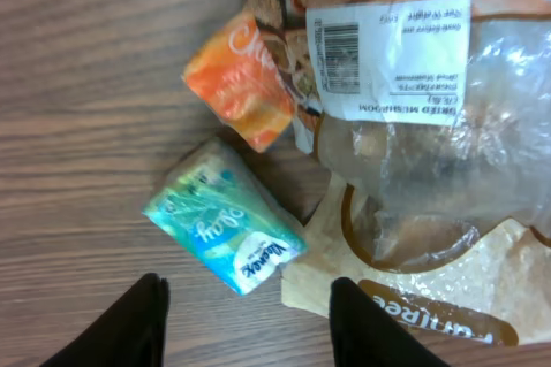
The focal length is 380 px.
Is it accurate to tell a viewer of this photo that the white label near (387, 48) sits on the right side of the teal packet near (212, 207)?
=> yes
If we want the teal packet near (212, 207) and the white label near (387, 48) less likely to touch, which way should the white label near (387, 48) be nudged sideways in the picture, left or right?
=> right
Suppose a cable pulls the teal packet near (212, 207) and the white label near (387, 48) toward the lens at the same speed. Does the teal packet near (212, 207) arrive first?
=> no
